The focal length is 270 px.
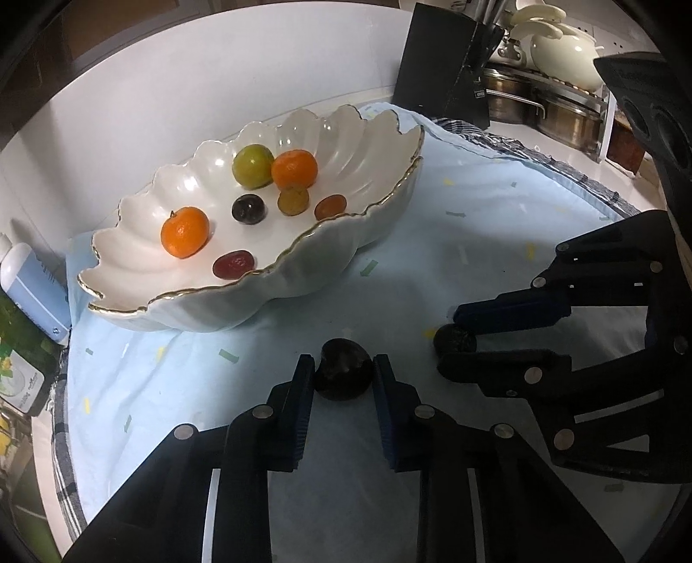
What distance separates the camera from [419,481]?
9.0cm

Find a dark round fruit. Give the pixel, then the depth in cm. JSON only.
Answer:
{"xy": [344, 375], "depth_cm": 11.0}

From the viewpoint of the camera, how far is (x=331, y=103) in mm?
352

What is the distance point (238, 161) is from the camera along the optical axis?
236 millimetres

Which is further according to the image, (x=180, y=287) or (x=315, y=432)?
(x=180, y=287)

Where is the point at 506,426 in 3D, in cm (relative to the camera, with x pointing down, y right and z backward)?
(4.2, 5.2, -6.5)

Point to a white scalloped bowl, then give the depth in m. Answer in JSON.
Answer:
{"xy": [277, 282], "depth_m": 0.106}

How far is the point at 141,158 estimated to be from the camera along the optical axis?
0.716 feet

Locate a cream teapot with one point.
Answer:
(562, 48)

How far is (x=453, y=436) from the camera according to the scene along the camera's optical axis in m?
0.064

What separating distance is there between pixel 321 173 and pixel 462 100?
0.913 ft

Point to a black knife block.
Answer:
[446,65]

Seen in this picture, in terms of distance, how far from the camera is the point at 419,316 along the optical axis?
143 mm

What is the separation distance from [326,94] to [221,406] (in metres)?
0.441

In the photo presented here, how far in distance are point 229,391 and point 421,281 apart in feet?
0.426

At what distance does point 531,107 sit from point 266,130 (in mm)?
520

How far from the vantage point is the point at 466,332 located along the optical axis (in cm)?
12.1

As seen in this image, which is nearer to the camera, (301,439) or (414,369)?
(301,439)

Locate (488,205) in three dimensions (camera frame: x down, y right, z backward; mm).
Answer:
(-77, 127, -197)

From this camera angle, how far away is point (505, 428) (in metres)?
0.064

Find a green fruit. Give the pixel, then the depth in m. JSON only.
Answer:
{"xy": [253, 166], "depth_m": 0.239}

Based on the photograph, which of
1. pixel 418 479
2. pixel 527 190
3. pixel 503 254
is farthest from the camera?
pixel 527 190
